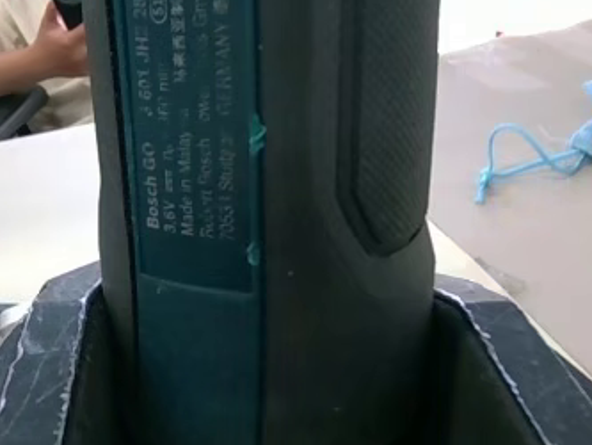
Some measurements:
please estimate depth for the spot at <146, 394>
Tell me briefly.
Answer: Estimated at 7.3cm.
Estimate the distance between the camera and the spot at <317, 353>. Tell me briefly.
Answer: Its depth is about 6.8cm.
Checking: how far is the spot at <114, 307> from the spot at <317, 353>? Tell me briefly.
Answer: Straight line: 2.1cm.
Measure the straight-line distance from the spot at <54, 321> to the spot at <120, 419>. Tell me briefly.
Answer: Somewhere around 1.5cm.
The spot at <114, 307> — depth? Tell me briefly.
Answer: It's roughly 7.2cm from the lens.
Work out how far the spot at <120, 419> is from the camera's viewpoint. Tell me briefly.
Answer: 7.9cm from the camera.
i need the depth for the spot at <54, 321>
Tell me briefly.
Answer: 7.1cm.
